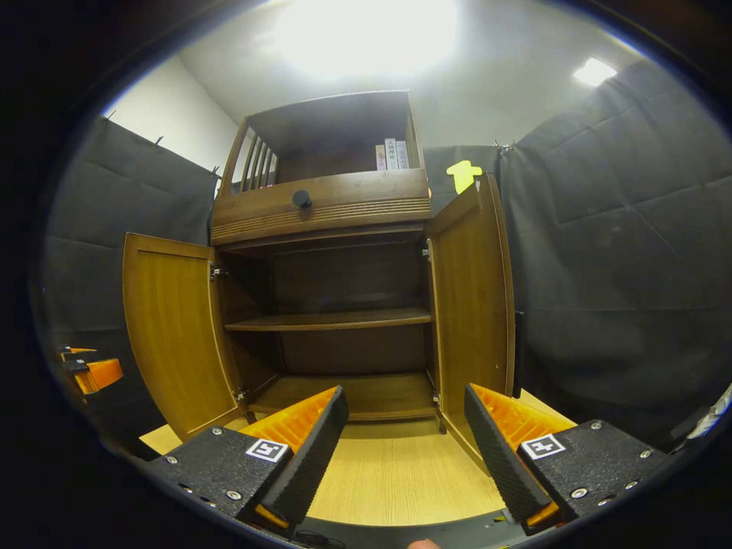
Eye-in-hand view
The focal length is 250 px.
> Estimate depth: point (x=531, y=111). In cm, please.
From where the picture was taken, point (x=531, y=111) is about 89.9 cm away.
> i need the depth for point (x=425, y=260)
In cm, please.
The distance between the lens and point (x=425, y=260) is 49.1 cm.
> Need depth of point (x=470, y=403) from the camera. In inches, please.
Point (x=470, y=403) lies at roughly 4.5 in from the camera.
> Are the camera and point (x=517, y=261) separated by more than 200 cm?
no
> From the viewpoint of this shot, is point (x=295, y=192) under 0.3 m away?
no
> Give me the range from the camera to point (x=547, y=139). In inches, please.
The camera is separated from point (x=547, y=139) by 25.2 in.
